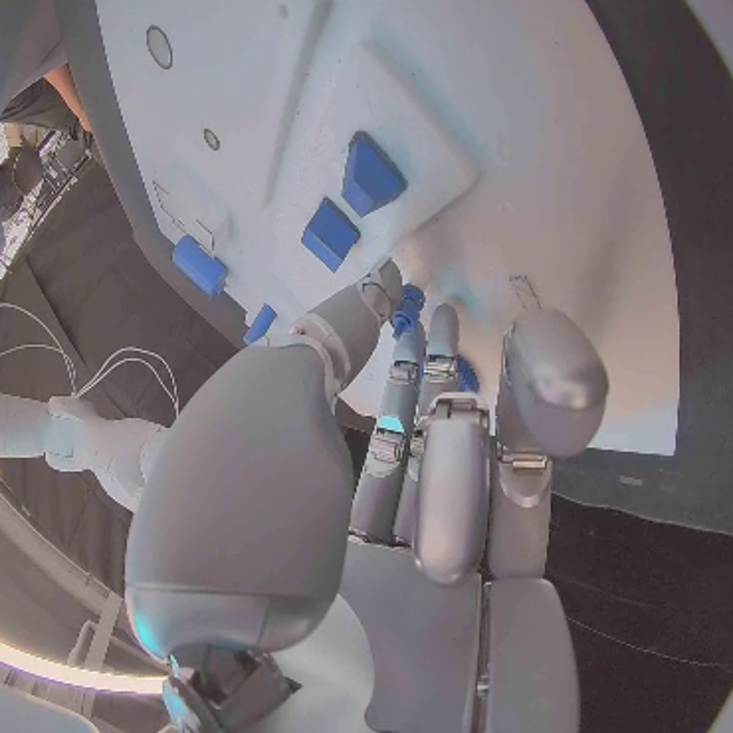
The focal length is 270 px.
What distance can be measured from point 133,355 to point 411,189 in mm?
1313

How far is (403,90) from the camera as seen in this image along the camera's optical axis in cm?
6.9

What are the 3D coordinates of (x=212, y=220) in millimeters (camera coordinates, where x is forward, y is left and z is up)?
(175, 115, 92)

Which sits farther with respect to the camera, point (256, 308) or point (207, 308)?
point (207, 308)

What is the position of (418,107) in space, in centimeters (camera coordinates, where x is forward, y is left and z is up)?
(7.2, -1.8, 6.6)

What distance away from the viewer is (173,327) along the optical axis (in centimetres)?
100.9

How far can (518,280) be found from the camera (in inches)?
4.16

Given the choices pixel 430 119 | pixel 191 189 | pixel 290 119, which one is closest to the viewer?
pixel 430 119

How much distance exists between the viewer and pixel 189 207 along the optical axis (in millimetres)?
166

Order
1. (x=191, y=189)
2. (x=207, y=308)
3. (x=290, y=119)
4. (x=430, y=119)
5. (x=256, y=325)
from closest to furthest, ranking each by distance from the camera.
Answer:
(x=430, y=119) < (x=290, y=119) < (x=191, y=189) < (x=256, y=325) < (x=207, y=308)

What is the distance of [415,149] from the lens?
81mm

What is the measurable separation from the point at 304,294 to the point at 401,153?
0.145 meters

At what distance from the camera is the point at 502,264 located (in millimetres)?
105

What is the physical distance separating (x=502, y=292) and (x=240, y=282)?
267 millimetres

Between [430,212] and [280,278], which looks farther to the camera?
[280,278]

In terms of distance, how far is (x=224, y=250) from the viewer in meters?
0.239

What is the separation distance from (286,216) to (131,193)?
33.1cm

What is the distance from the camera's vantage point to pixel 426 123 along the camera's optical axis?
2.89 inches

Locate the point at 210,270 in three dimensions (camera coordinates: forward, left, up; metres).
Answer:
(0.256, 0.167, 0.086)

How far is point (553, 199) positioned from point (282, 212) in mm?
140

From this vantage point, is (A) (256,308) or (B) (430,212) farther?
(A) (256,308)

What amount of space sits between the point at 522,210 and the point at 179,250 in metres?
0.305

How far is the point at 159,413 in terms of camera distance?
966 mm
